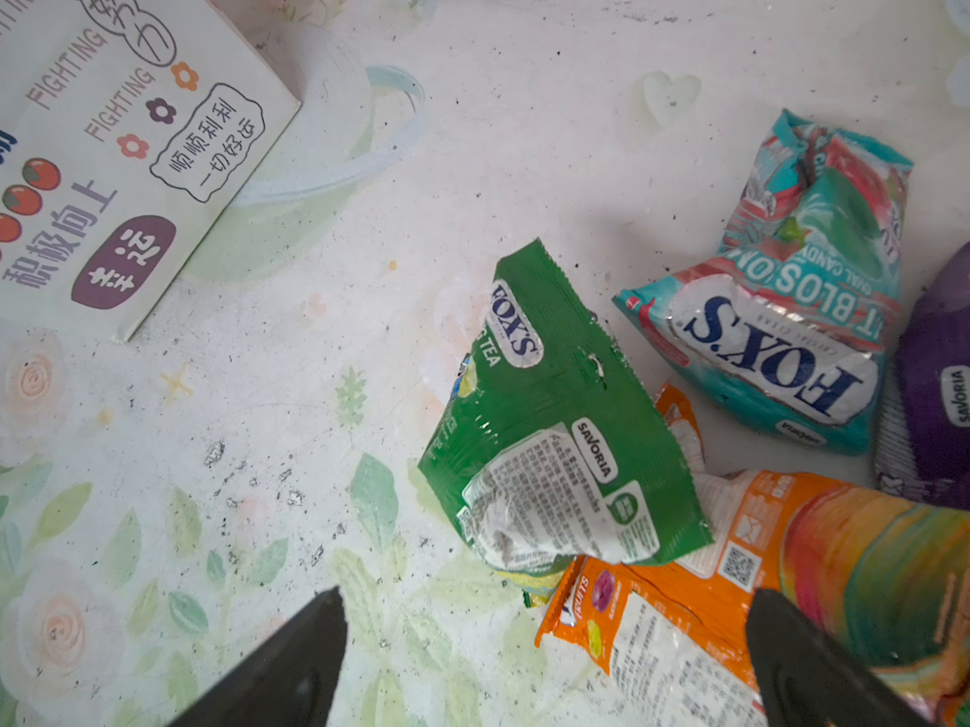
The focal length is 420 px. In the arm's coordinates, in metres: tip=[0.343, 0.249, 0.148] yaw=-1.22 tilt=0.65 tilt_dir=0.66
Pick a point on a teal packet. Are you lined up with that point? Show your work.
Teal packet: pixel (768, 322)
Where the gripper would land if lowered straight down: (575, 556)
Error right in the image ≈ 0.072 m
Error up in the image ≈ 0.078 m
Image right, in the arm's axes = (cos(yaw), sin(yaw)) = (cos(-1.22), sin(-1.22)) = (0.344, -0.939)
Image up, in the arm's axes = (-sin(yaw), cos(yaw)) = (0.939, 0.344)
Move = error right × image right + error up × image up = 0.072 × (0.344, -0.939) + 0.078 × (0.939, 0.344) = (0.098, -0.041) m
Goal = tip + move = (0.343, 0.249) + (0.098, -0.041) = (0.441, 0.208) m
Distance to move = √(0.098² + (-0.041)²) = 0.106 m
Lined up (within 0.02 m)? 0.106 ≥ 0.02, so no
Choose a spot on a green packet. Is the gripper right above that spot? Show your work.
Green packet: pixel (552, 463)
Where the gripper would land if lowered straight down: (575, 556)
Error right in the image ≈ -0.005 m
Error up in the image ≈ 0.029 m
Image right, in the arm's axes = (cos(yaw), sin(yaw)) = (cos(-1.22), sin(-1.22)) = (0.344, -0.939)
Image up, in the arm's axes = (-sin(yaw), cos(yaw)) = (0.939, 0.344)
Move = error right × image right + error up × image up = -0.005 × (0.344, -0.939) + 0.029 × (0.939, 0.344) = (0.026, 0.015) m
Goal = tip + move = (0.343, 0.249) + (0.026, 0.015) = (0.369, 0.264) m
Distance to move = √(0.026² + 0.015²) = 0.030 m
Lined up (within 0.02 m)? 0.030 ≥ 0.02, so no
